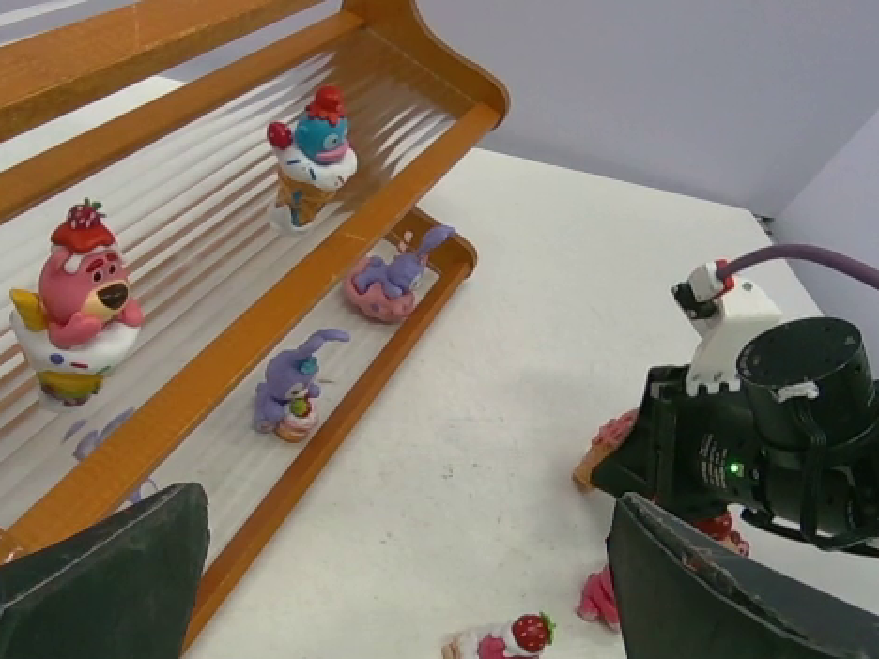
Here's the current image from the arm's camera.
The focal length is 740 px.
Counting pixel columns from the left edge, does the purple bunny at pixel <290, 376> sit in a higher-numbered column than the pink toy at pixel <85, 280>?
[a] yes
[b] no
a
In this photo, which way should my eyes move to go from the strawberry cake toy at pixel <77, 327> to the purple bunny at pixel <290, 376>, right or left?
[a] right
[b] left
a
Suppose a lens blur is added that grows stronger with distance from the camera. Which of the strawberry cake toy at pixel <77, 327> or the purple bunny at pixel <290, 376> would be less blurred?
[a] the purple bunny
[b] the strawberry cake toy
b
